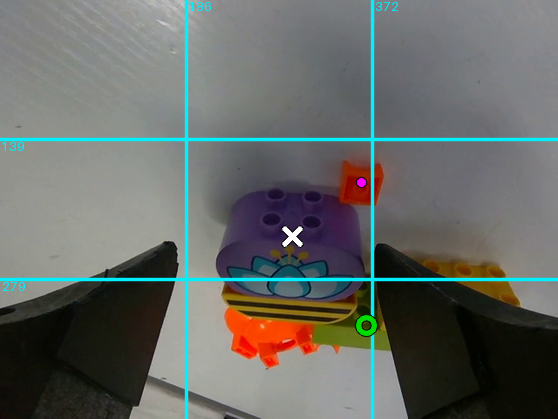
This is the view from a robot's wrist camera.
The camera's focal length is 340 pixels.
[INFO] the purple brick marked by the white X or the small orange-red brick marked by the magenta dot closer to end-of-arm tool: purple brick
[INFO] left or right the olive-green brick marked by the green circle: right
